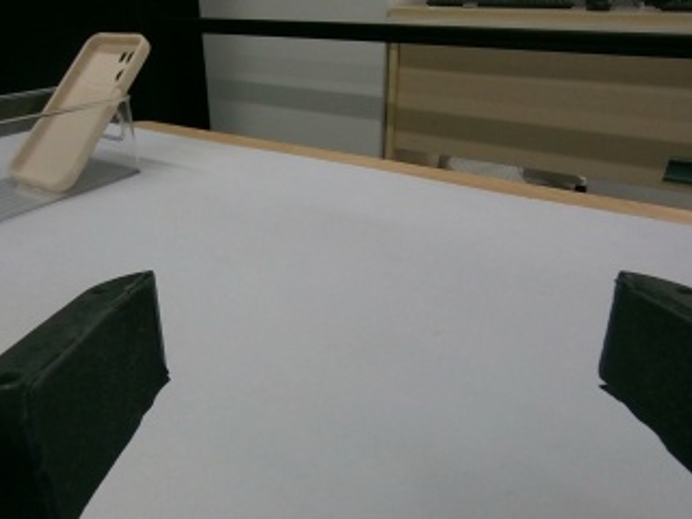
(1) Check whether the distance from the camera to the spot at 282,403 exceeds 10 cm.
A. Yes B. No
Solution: A.
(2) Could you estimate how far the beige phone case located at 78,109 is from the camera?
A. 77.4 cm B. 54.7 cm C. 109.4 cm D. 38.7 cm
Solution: D.
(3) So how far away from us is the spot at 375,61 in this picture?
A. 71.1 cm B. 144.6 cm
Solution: B.
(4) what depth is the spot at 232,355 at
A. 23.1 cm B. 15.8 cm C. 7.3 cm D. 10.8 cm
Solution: A.
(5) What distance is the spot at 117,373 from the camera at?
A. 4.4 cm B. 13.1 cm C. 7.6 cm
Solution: C.
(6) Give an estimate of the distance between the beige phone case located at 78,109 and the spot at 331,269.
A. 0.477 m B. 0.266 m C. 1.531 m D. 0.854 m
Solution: B.
